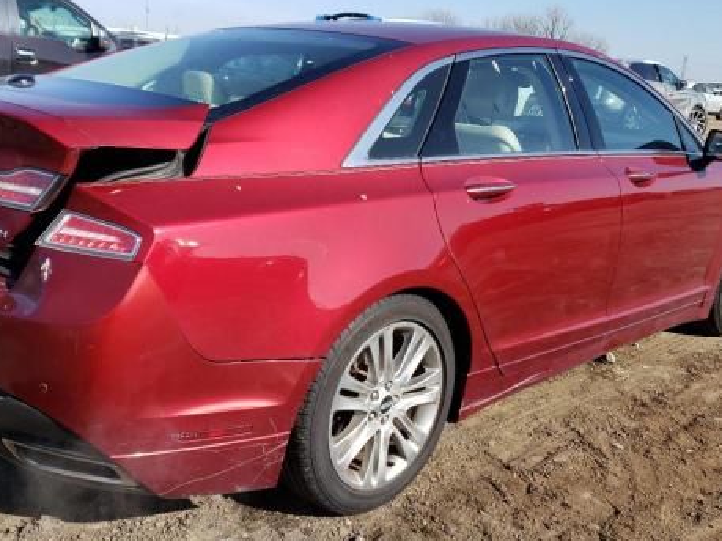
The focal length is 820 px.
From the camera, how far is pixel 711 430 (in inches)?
144

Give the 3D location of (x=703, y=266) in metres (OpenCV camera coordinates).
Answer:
(1.76, -0.02, 4.34)

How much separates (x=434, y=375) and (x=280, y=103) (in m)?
1.08

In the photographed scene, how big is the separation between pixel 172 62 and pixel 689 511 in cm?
251

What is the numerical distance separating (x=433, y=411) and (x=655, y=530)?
0.83 meters

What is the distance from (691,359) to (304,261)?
2955 mm

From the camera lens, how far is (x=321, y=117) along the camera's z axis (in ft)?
8.25

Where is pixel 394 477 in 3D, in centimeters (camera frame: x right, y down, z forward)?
(11, 70, 282)

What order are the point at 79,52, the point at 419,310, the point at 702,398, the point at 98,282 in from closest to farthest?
1. the point at 98,282
2. the point at 419,310
3. the point at 702,398
4. the point at 79,52

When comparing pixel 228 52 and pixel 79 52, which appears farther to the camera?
pixel 79 52

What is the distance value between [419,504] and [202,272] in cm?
125

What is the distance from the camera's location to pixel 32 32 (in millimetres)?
8444

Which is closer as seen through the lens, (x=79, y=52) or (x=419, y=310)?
(x=419, y=310)

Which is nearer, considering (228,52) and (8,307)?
(8,307)

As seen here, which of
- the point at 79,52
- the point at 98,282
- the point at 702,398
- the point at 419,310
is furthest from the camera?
the point at 79,52

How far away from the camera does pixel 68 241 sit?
2.04 metres

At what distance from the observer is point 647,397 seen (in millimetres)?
3939

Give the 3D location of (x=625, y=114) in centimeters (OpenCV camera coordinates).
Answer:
(126, -75, 399)

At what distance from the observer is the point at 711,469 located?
330 centimetres

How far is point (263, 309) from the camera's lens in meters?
2.25

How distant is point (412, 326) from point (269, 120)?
0.83m

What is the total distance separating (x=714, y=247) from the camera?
14.4 feet

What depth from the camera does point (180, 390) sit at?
7.07 ft
